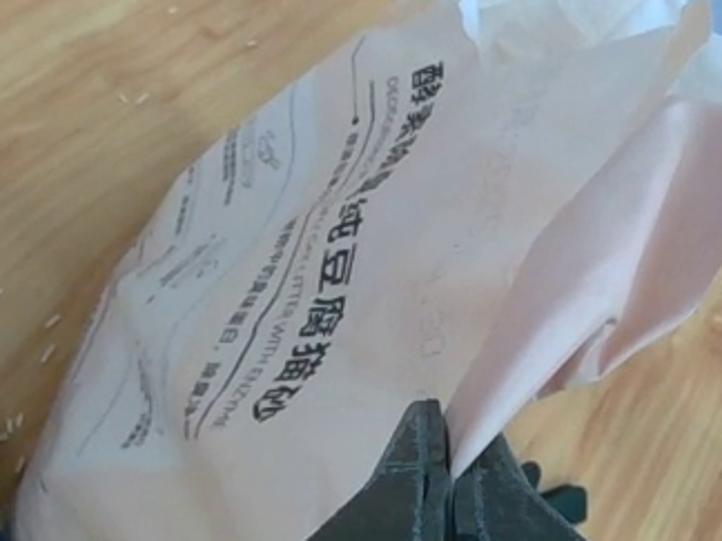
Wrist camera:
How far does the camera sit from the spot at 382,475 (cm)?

around 11.0 centimetres

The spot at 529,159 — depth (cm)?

around 15.9 centimetres

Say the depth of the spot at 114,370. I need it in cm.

around 30.6 centimetres

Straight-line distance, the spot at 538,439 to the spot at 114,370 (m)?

around 0.257 metres

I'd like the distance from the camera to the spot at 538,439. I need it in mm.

around 492 millimetres

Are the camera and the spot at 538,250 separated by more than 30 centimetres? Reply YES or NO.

NO

